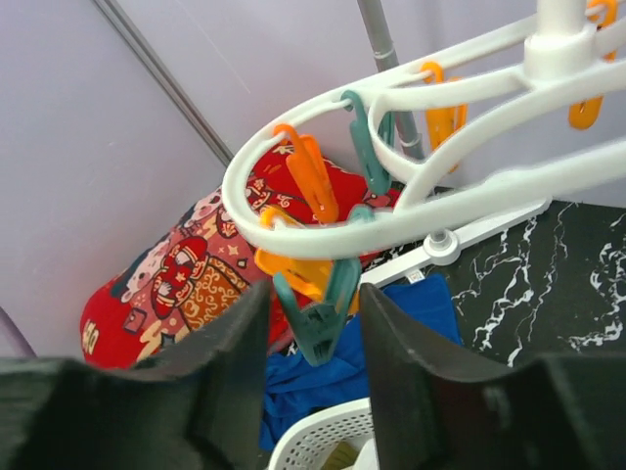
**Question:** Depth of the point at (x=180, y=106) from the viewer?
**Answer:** 36.4 in.

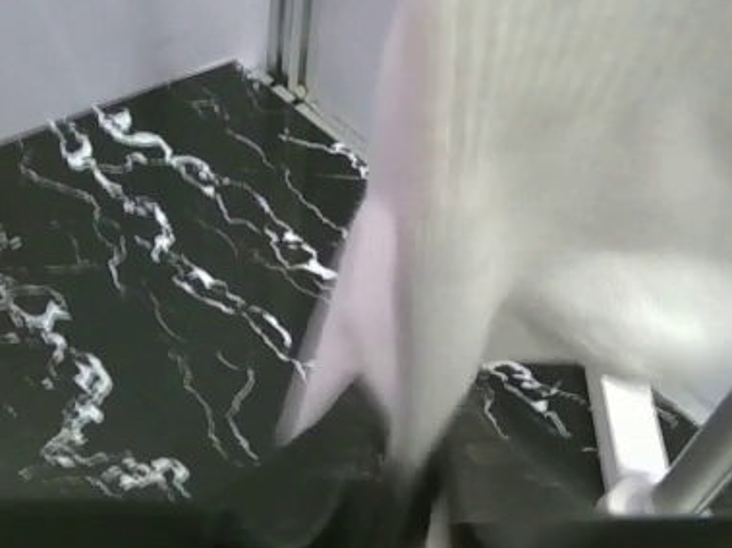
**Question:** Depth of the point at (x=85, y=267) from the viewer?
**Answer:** 18.3 in.

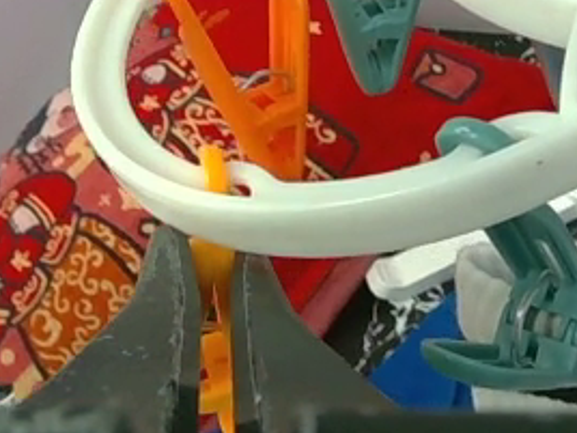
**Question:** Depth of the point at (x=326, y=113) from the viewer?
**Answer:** 25.5 in.

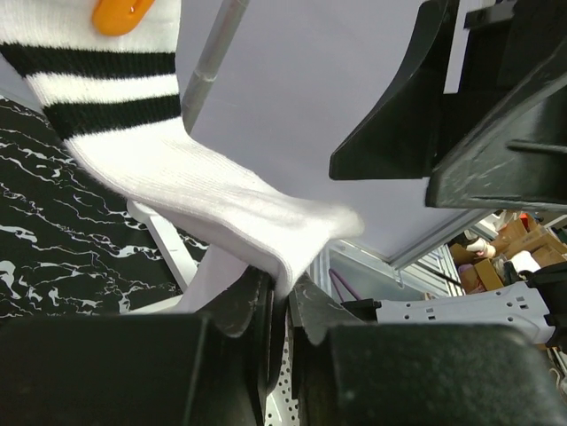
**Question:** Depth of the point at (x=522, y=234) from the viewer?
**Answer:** 117.7 in.

